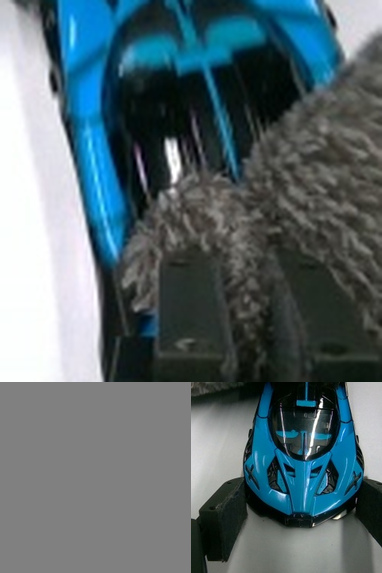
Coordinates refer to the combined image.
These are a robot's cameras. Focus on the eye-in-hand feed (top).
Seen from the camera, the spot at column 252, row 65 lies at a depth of 15.2 cm.
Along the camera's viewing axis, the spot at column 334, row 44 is 15.6 cm out.
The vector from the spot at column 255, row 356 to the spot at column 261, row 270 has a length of 1.3 cm.
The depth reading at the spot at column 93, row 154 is 14.5 cm.
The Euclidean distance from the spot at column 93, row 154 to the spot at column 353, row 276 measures 6.9 cm.
